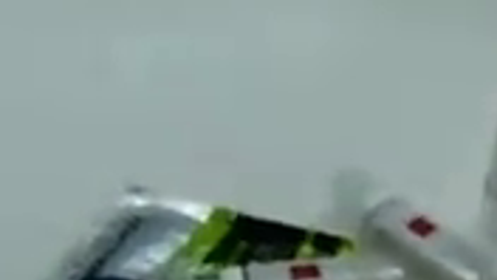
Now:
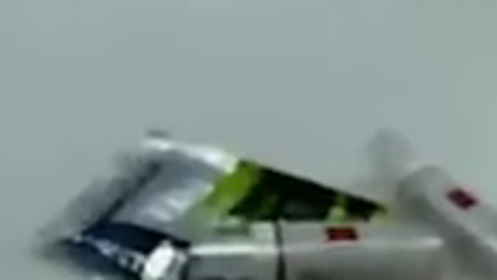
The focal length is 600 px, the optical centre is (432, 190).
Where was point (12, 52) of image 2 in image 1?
out of view
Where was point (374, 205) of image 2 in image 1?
[340, 240]
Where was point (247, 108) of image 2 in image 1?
[218, 158]
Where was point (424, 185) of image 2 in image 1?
[385, 216]
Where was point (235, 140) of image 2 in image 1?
[208, 190]
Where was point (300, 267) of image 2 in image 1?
out of view
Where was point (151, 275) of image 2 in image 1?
out of view
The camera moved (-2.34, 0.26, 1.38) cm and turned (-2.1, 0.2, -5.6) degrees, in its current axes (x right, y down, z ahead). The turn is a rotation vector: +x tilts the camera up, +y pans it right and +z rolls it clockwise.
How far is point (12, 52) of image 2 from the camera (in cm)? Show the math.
Match in image 1: out of view, so can't triangulate
Depth by eye ≈ 37.6 cm
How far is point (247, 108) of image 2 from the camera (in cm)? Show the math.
Match in image 1: (218, 158)
Lens distortion: too large to triangulate
Depth by eye ≈ 39.4 cm
